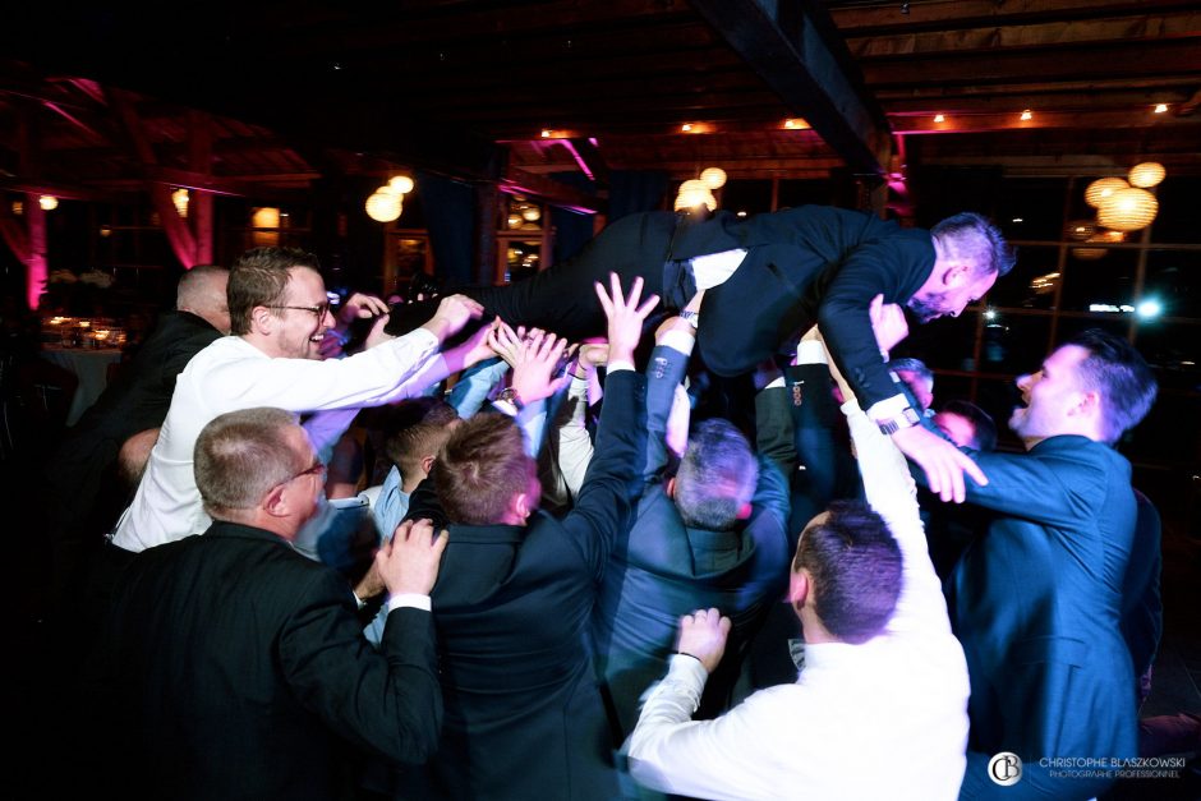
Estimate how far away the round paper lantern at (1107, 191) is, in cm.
605.9
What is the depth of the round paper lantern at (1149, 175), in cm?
607.8
